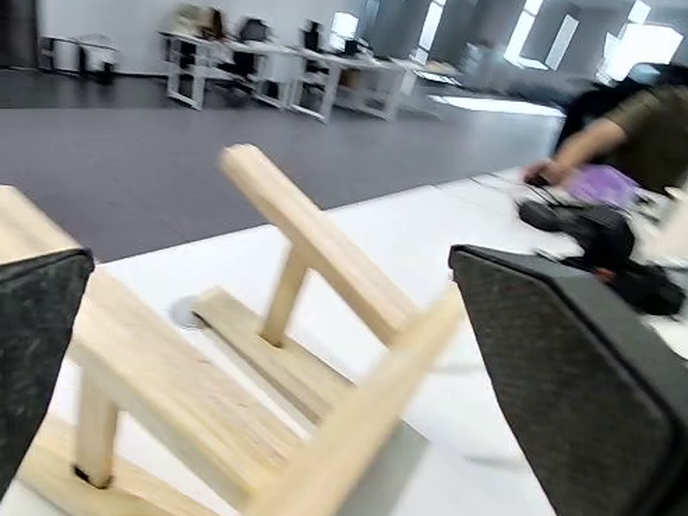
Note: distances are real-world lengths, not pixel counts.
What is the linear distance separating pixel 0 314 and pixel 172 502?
0.220 m

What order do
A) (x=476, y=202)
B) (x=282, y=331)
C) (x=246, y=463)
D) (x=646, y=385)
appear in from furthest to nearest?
(x=476, y=202)
(x=282, y=331)
(x=246, y=463)
(x=646, y=385)

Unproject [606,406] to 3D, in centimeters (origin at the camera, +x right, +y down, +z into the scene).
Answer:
(3.9, 2.2, 6.8)

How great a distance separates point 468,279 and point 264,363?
0.292 m

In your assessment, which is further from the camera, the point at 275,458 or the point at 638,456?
the point at 275,458

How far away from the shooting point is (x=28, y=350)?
0.079 m

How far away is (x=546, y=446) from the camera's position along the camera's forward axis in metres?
0.079

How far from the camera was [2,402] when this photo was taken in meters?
0.072

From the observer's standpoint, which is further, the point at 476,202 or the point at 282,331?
the point at 476,202

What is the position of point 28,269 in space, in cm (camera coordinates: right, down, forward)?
(-6.4, 0.2, 8.0)

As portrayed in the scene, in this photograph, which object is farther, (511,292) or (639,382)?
(511,292)

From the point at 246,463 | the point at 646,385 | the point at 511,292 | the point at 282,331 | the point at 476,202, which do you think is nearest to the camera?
the point at 646,385

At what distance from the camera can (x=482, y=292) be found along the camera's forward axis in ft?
0.322

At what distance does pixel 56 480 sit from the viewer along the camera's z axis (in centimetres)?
22.8

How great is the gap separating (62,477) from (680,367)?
28.9 cm

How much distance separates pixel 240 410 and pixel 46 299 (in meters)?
0.144

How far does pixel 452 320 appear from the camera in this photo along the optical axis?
11.99 inches

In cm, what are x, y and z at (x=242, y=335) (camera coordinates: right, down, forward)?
(-9.5, 7.2, 38.6)

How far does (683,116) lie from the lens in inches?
55.48

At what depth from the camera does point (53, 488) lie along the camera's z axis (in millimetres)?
225

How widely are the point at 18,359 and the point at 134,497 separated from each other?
20.7 cm

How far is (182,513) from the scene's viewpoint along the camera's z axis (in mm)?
239
